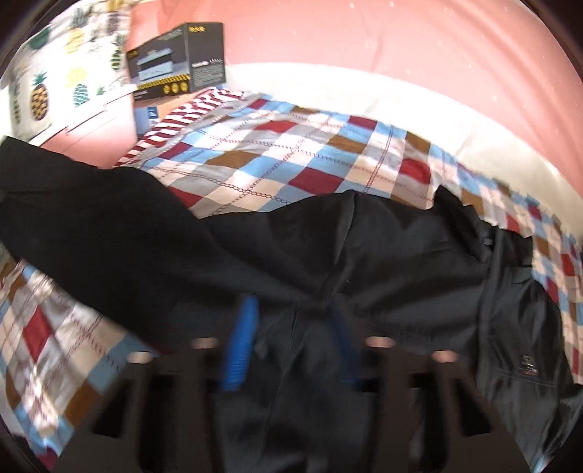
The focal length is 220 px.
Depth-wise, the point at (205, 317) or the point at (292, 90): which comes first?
The point at (205, 317)
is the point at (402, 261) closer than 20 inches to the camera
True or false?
True
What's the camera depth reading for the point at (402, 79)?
16.2 inches
